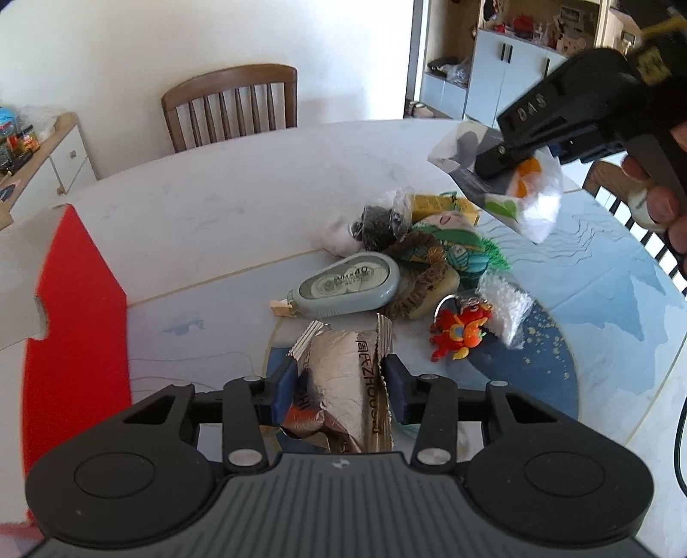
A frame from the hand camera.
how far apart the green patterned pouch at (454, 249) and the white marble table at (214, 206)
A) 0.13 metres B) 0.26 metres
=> B) 0.26 metres
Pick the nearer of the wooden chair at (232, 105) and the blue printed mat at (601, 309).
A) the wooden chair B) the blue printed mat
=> B) the blue printed mat
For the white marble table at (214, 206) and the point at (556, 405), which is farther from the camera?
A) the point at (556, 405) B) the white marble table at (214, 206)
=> B) the white marble table at (214, 206)
